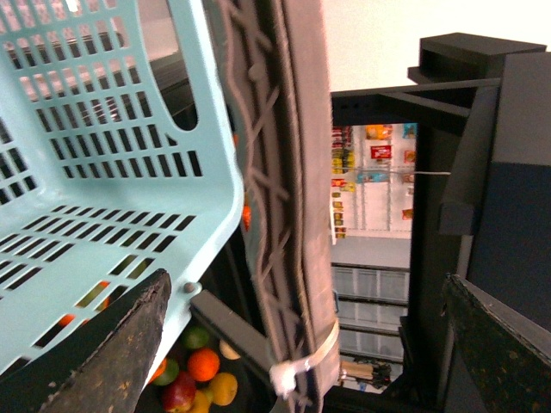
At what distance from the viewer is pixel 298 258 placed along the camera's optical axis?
0.092 m

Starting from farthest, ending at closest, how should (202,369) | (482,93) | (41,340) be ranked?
(202,369) → (482,93) → (41,340)

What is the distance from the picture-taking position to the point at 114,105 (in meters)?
0.308

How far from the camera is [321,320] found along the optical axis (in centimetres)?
10.9

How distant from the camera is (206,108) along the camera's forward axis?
0.924ft

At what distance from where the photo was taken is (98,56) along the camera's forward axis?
28.1cm

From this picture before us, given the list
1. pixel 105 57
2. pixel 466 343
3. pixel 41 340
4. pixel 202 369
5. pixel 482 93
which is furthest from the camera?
pixel 202 369

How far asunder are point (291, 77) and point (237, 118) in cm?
1.5

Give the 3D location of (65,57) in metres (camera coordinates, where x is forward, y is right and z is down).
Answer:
(0.289, -0.179, -0.130)

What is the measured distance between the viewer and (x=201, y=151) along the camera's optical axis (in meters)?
0.301

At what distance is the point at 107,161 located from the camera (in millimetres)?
332

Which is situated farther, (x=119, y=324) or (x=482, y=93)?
(x=482, y=93)

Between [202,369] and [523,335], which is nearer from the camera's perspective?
[523,335]

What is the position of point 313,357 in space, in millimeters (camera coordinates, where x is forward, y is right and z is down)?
(109, 12, 47)

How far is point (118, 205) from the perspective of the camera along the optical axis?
0.334m

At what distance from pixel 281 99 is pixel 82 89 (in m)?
0.294

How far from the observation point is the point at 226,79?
72mm

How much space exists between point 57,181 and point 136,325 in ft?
1.105

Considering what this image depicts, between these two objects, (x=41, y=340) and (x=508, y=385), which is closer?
(x=508, y=385)

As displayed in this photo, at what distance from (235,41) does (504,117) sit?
337 millimetres

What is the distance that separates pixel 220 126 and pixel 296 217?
0.708 ft

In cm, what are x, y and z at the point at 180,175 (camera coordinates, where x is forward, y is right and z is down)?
(33.0, -9.1, -3.3)

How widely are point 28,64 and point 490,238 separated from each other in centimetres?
41.9
